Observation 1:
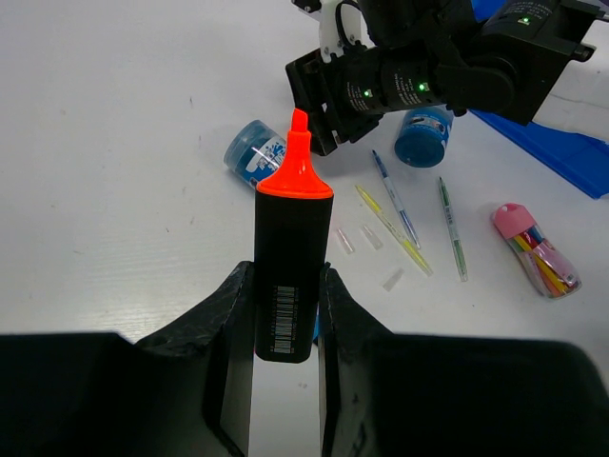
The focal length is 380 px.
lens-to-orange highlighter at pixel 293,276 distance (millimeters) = 138
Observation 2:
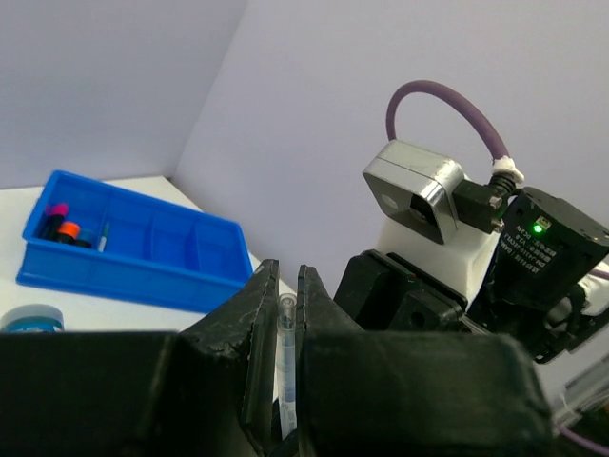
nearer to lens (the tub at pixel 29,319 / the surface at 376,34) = tub at pixel 29,319
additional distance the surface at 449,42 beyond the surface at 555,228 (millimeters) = 460
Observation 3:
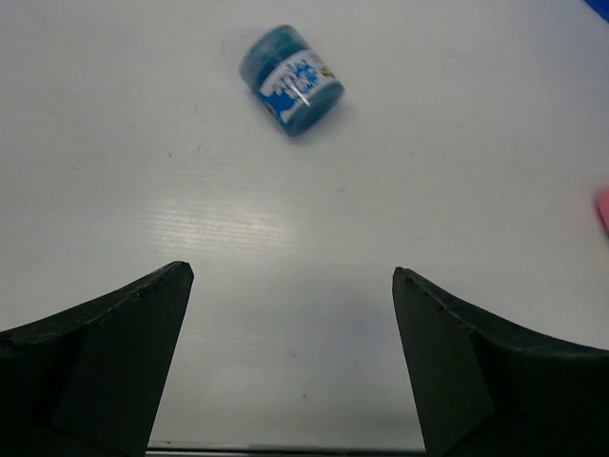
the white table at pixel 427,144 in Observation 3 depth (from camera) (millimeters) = 366
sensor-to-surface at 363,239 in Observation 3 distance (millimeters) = 356
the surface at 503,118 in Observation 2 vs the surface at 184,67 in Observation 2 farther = surface at 184,67 in Observation 2
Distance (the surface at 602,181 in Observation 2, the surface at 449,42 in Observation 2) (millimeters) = 346
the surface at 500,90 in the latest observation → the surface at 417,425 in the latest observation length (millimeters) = 337
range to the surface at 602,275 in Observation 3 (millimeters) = 366
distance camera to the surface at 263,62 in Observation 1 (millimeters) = 508
